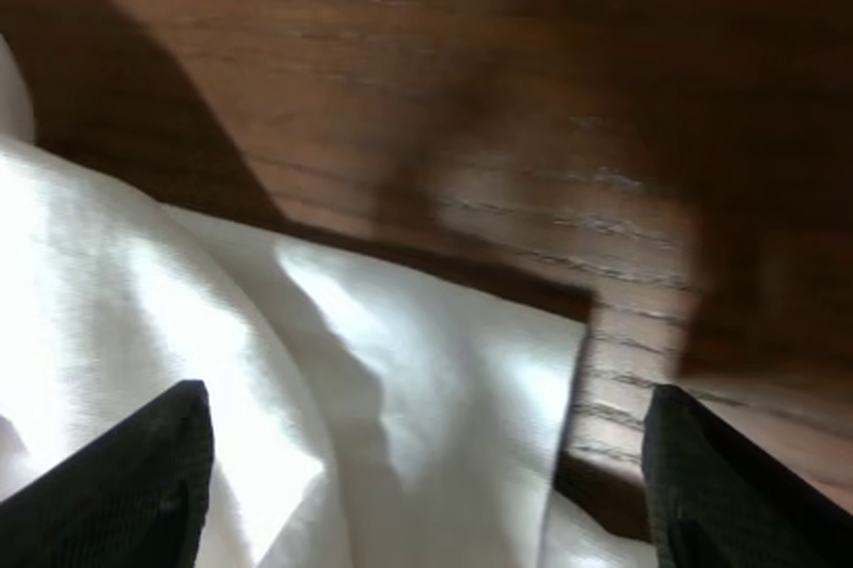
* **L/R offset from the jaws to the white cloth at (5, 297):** 7.1 cm to the left
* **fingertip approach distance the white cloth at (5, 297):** 2.3 cm
